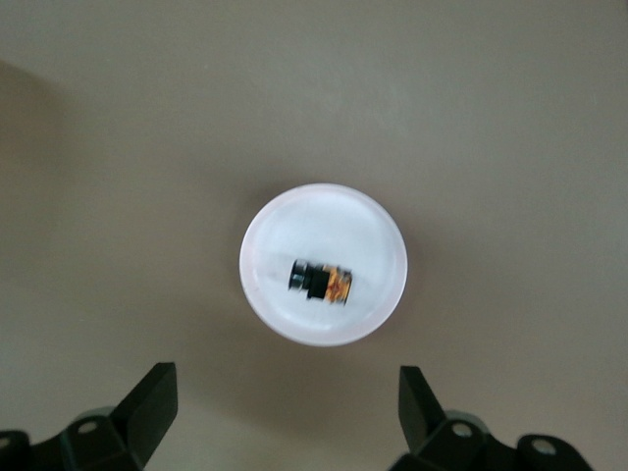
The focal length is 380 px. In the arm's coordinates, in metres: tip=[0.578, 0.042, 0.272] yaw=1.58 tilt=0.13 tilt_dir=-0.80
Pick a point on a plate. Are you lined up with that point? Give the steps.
Plate: at (324, 221)
Going straight down, the gripper lands at: (326, 241)
Offset right in the image: about -0.002 m
Offset up in the image: about 0.023 m
Image right, in the arm's axes = (cos(yaw), sin(yaw)) = (cos(1.58), sin(1.58)) = (-0.009, 1.000)
Image up, in the arm's axes = (-sin(yaw), cos(yaw)) = (-1.000, -0.009)
Move = offset right * image right + offset up * image up = -0.002 * (-0.009, 1.000) + 0.023 * (-1.000, -0.009) = (-0.023, -0.002) m
Goal = tip + move = (0.578, 0.042) + (-0.023, -0.002) = (0.555, 0.040) m
Length of the move = sqrt((-0.023)^2 + (-0.002)^2) = 0.023 m
Lined up (within 0.02 m)? 0.023 >= 0.02, so no
